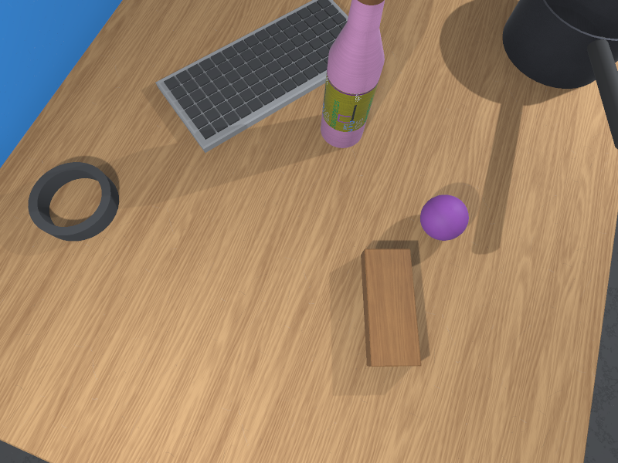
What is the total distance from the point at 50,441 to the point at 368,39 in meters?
0.529

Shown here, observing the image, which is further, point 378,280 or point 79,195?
point 79,195

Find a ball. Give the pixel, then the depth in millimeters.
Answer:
(444, 217), 447 millimeters

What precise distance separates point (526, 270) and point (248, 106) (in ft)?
1.394

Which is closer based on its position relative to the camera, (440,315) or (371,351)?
(371,351)

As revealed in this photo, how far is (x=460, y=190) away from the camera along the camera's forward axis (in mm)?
518

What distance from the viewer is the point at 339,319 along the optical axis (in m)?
0.460

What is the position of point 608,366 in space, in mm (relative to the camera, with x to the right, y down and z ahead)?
(1012, 456, 1298)

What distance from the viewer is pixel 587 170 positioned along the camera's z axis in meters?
0.535

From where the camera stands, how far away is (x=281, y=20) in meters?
0.578

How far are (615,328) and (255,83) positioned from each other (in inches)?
58.95

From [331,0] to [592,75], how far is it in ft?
1.314

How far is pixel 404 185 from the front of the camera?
518mm

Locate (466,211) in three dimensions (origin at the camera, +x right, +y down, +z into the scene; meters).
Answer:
(0.186, -0.024, 0.455)

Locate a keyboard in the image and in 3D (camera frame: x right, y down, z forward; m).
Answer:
[255, 73], at (-0.077, -0.226, 0.549)

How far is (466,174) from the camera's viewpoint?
0.526 meters

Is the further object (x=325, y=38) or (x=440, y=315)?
(x=325, y=38)

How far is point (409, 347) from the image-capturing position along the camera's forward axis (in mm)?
424

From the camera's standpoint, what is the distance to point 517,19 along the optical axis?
1.838 ft

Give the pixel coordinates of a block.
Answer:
(389, 309)
